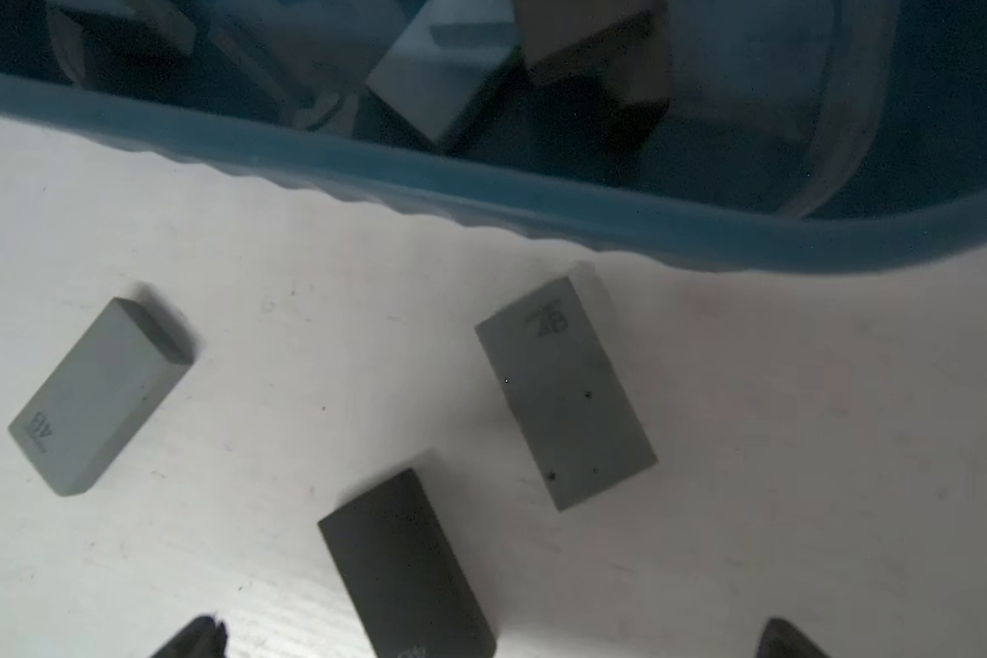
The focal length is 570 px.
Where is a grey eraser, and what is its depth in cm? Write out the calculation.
Pixel: (123, 365)
Opposite edges: (58, 365), (137, 430)
Size in pixels = √((137 − 58)² + (430 − 365)²) = 102 px
Actual size ≈ 2.6 cm
Distance from the camera = focal length × actual size ÷ size in pixels = 570 × 2.6 ÷ 102 = 14.5 cm
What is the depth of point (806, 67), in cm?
13.4
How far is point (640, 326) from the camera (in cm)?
13.7
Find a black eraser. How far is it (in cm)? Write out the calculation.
Pixel: (403, 579)
Opposite edges: (357, 612), (457, 563)
Size in pixels = √((457 − 357)² + (612 − 563)²) = 111 px
Actual size ≈ 2.6 cm
Distance from the camera = focal length × actual size ÷ size in pixels = 570 × 2.6 ÷ 111 = 13.4 cm
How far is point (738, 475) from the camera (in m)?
0.131
